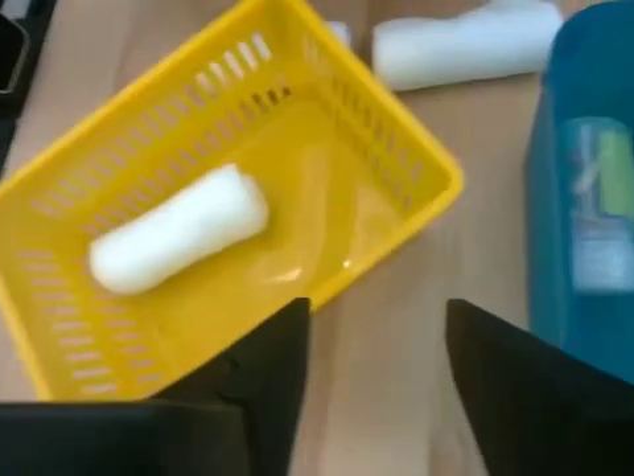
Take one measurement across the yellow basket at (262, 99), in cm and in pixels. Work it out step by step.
Physical size ≈ 16.2 cm
Opposite edges: (20, 349), (376, 82)
Size in the image = √((376 - 20)² + (349 - 82)²) = 445 px
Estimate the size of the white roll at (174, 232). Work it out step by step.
Physical size ≈ 8.3 cm
Opposite edges: (92, 275), (258, 189)
Size in the image = √((258 - 92)² + (275 - 189)²) = 187 px
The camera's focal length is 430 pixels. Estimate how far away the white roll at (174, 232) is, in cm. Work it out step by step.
Depth = focal length × physical size / size in the image = 430 × 8.3 / 187 = 19.1 cm
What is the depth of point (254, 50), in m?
0.18
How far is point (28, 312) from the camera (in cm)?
16.2
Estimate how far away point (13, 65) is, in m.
0.24
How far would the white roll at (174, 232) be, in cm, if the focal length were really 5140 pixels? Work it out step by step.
Depth = focal length × physical size / size in the image = 5140 × 8.3 / 187 = 228.1 cm
